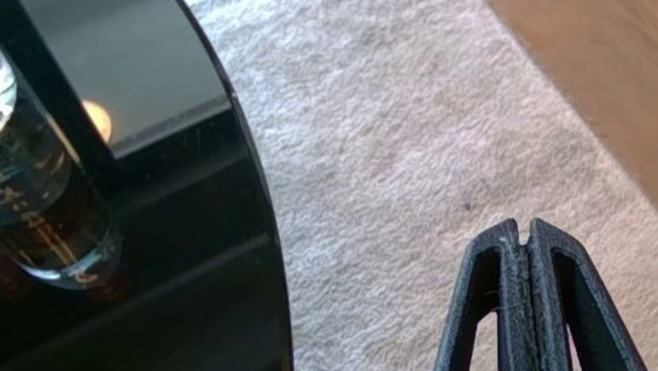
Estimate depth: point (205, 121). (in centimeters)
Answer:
41.8 centimeters
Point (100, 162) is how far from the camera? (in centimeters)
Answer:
41.4 centimeters
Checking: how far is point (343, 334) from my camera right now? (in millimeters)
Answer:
813 millimeters
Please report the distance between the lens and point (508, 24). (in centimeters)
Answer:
103.2 centimeters
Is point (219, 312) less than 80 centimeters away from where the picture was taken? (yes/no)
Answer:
Yes
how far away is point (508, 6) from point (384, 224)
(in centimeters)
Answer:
37.0 centimeters
